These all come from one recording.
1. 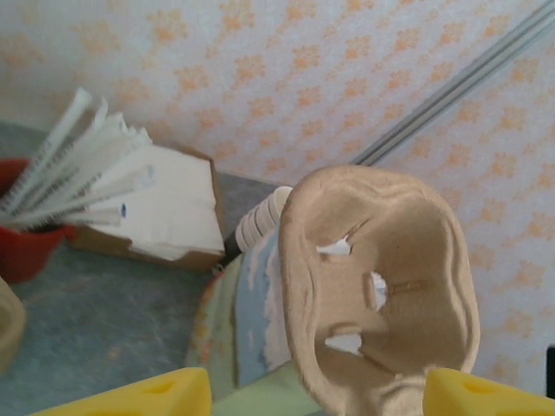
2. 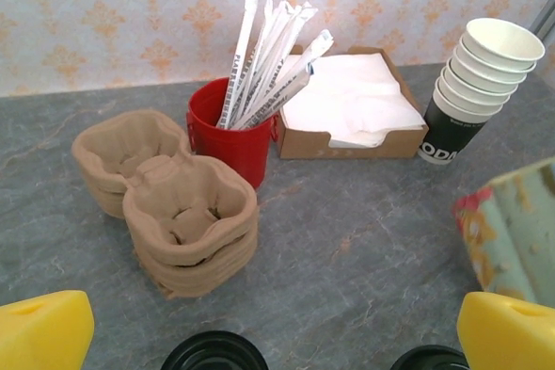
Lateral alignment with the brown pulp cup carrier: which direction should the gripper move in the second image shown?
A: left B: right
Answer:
A
